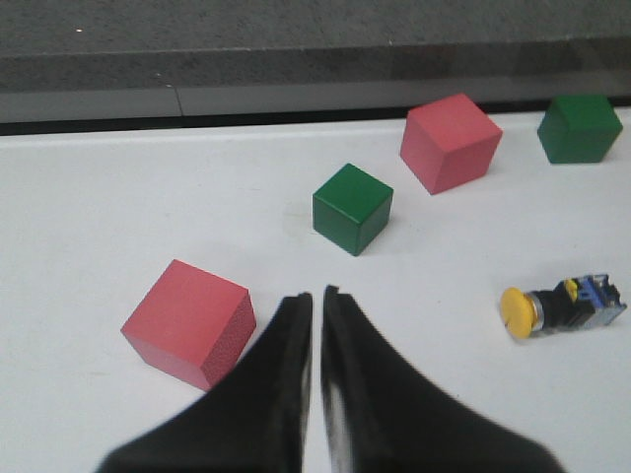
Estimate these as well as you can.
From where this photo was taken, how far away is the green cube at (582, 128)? 0.440m
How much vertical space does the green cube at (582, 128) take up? 0.049m
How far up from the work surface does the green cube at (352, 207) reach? 0.050m
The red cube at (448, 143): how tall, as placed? 0.059m
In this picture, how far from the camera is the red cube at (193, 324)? 0.315m
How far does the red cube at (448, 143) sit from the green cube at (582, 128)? 0.130m
